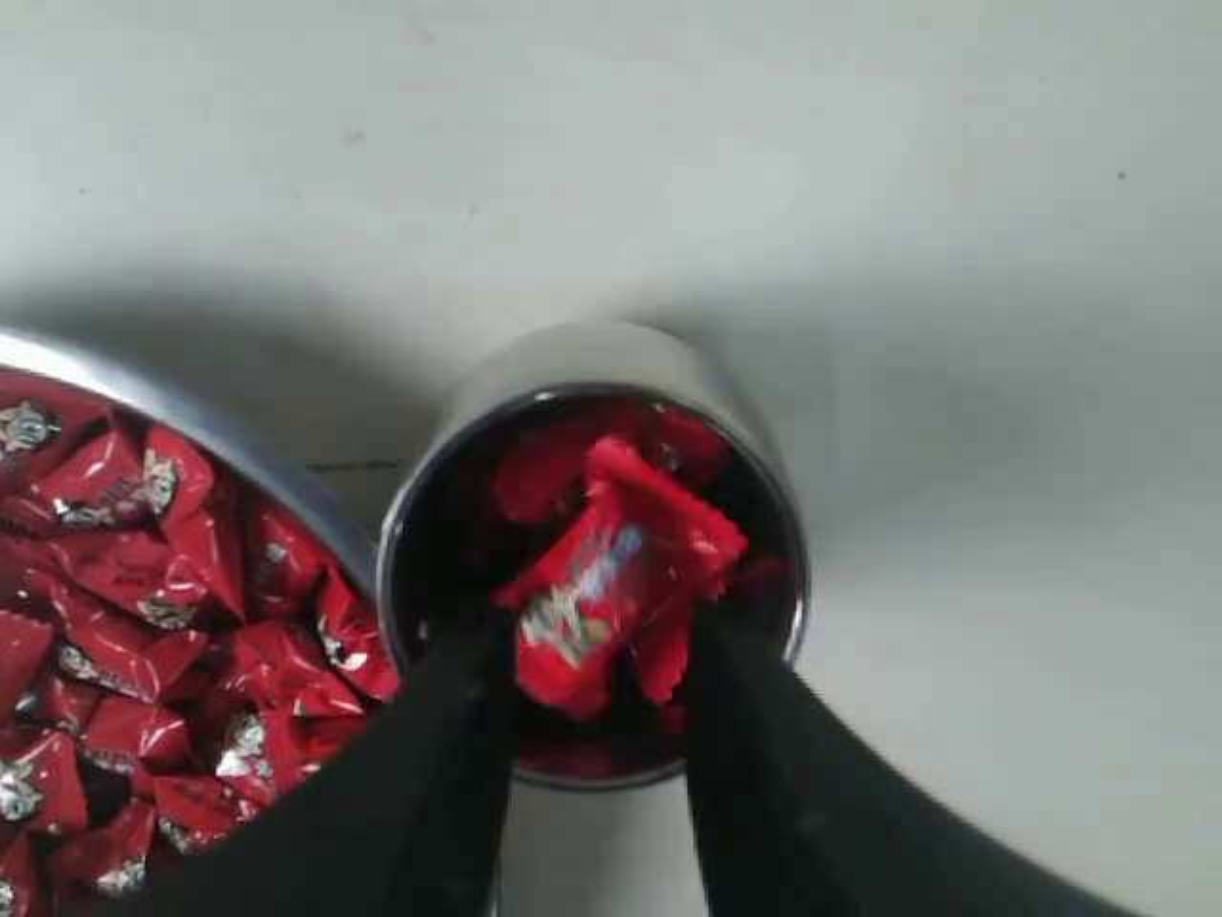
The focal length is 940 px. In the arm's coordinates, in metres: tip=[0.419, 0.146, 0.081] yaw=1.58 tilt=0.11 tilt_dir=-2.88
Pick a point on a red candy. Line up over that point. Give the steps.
Red candy: pixel (41, 782)
Where the gripper would land: (606, 590)
Error right in the image: about -0.128 m
Error up in the image: about -0.077 m
Image right, in the arm's axes = (cos(yaw), sin(yaw)) = (cos(1.58), sin(1.58)) = (-0.009, 1.000)
Image up, in the arm's axes = (-sin(yaw), cos(yaw)) = (-1.000, -0.009)
Move = error right * image right + error up * image up = -0.128 * (-0.009, 1.000) + (-0.077) * (-1.000, -0.009) = (0.078, -0.127) m
New position = tip + move = (0.419, 0.146) + (0.078, -0.127) = (0.497, 0.019) m
Length of the move = sqrt(0.078^2 + (-0.127)^2) = 0.149 m
Lined up to begin with (within 0.02 m)? 0.149 >= 0.02, so no
